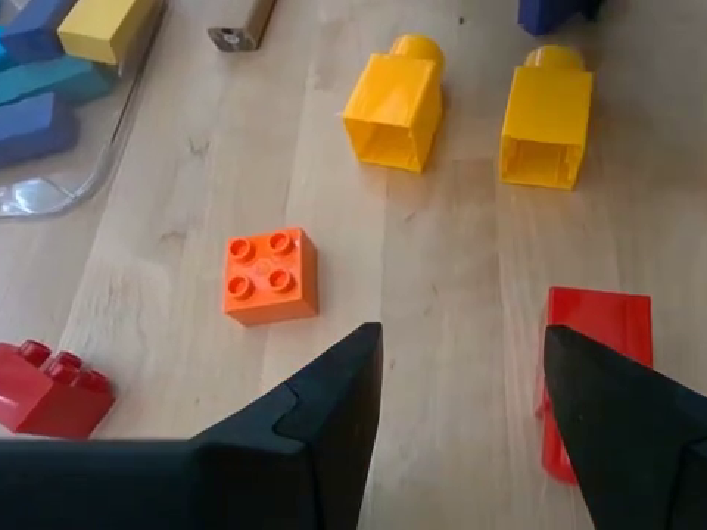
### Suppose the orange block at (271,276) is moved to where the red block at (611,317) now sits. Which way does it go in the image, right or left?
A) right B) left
A) right

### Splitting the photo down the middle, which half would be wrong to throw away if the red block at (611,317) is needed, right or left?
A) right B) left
A) right

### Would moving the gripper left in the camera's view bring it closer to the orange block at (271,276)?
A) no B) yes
B) yes

